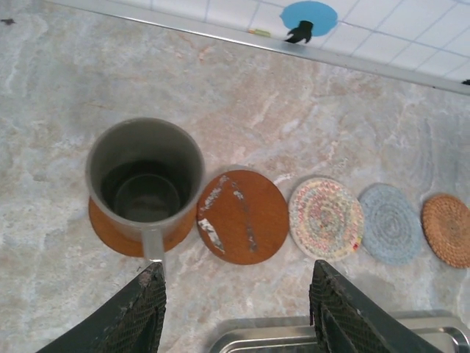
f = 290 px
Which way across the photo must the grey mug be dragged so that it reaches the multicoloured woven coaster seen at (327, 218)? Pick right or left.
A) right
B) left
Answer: A)
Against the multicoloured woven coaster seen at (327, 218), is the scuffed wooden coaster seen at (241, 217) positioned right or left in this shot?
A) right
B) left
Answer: B)
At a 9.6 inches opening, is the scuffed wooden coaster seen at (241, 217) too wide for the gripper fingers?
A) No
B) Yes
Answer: A)
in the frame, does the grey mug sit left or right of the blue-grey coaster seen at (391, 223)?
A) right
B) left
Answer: B)
